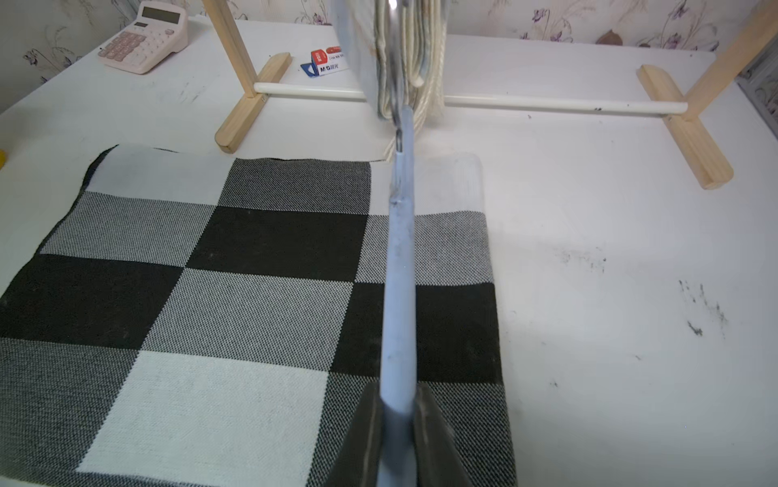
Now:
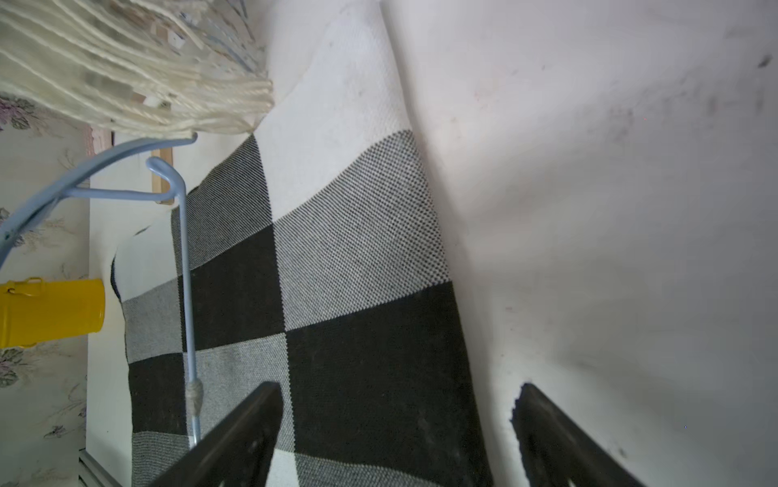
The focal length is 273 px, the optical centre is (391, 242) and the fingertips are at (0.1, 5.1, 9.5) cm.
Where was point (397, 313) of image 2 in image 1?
[459, 292]
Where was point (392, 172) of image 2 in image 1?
[474, 227]
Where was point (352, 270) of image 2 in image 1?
[430, 262]
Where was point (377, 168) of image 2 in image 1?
[466, 221]
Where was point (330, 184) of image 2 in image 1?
[428, 214]
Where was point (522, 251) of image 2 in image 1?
[523, 289]
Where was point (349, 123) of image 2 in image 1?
[456, 195]
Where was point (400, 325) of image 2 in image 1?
[460, 298]
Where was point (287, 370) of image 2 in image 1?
[345, 308]
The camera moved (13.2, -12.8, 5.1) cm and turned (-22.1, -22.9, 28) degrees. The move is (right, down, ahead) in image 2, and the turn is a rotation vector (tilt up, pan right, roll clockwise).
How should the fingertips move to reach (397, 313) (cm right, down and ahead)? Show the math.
In image 1: (459, 292)
Lens distortion: small
Without the rotation = (459, 292) rotated by (22.1, 22.9, -28) degrees = (589, 107)
Disparity in y = 107 - 313 = -206 px
Pixels from centre = 107 - 242 = -135 px
Depth = (focal length × move down - pixels from centre × move ahead) / disparity = (273 × (-12.8) - (-135) × 5.1) / (-206) = (-3494.4 - (-688.5)) / (-206) = -2805.9 / (-206) = 13.6 cm
Right of the camera ≈ 0.3 cm
Down from the camera ≈ 3.3 cm
Offset = (right, down, depth) - fingertips = (0.3, 3.3, 13.6) - (0.1, 5.1, 9.5) = (0.2, -1.8, 4.1) cm
Would the fingertips close on that exact spot? no
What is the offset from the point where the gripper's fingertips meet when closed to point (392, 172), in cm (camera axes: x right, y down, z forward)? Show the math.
In image 1: (474, 227)
Lens distortion: small
Without the rotation = (474, 227) rotated by (22.1, 22.9, -28) degrees = (583, 7)
Disparity in x = 583 - 392 = 191 px
Pixels from centre = 583 - 391 = 192 px
Depth = (focal length × move right - pixels from centre × move ahead) / disparity = (273 × 13.2 - 192 × 5.1) / 191 = (3603.6 - 979.2) / 191 = 2624.4 / 191 = 13.7 cm
Right of the camera ≈ 0.1 cm
Down from the camera ≈ -3.3 cm
Offset = (right, down, depth) - fingertips = (0.1, -3.3, 13.7) - (0.1, 5.1, 9.5) = (0.0, -8.4, 4.2) cm
Would the fingertips close on that exact spot? no
